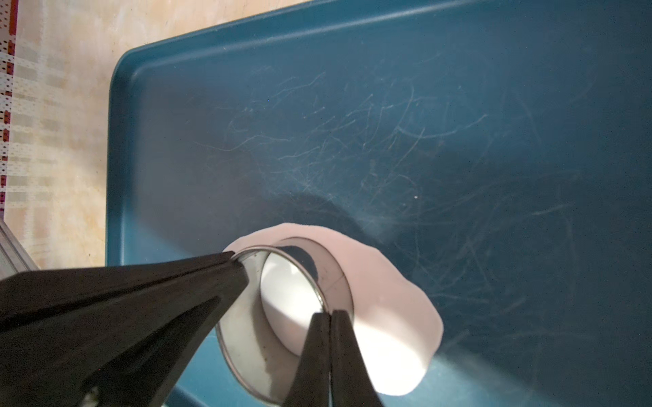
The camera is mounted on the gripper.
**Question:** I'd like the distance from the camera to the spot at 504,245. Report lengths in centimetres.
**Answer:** 9.5

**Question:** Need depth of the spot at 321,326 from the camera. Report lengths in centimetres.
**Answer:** 8.6

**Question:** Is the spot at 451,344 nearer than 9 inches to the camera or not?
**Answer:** yes

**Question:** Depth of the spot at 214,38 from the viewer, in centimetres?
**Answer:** 15.5

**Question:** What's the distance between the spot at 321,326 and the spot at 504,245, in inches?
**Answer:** 3.2

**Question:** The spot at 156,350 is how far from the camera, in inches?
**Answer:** 4.0

